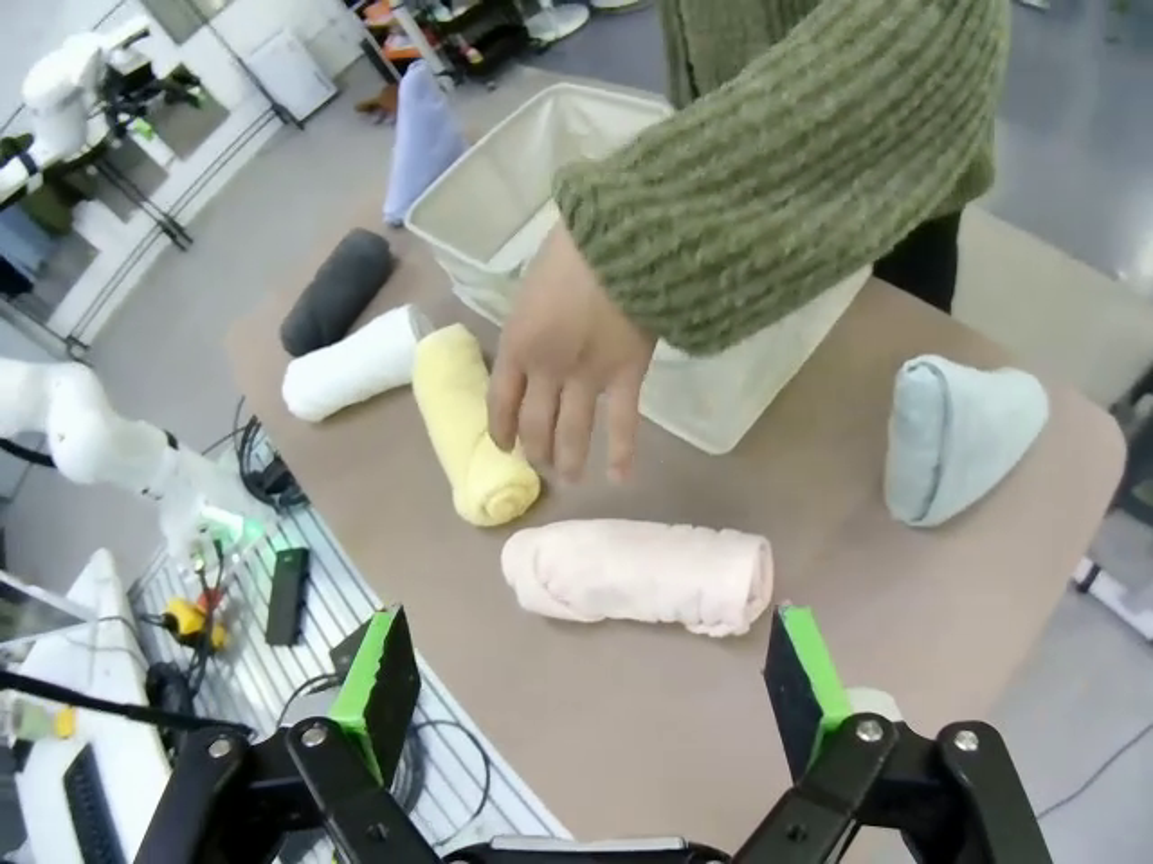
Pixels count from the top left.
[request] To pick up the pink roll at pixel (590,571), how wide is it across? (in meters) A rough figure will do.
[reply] Maybe 0.08 m.
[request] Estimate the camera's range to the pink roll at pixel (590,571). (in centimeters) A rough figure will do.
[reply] It's 51 cm away.
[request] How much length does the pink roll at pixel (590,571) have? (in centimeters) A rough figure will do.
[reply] Probably 22 cm.
